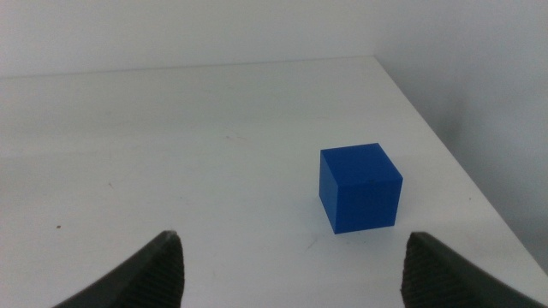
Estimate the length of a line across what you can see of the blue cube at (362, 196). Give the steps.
Real size ≈ 6.9 cm
Edge pixels: (356, 146), (366, 229)
Size in the image = √((366 − 356)² + (229 − 146)²) = 84 px
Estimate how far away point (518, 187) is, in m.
0.506
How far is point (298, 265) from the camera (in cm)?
29.0
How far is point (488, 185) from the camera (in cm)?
57.3
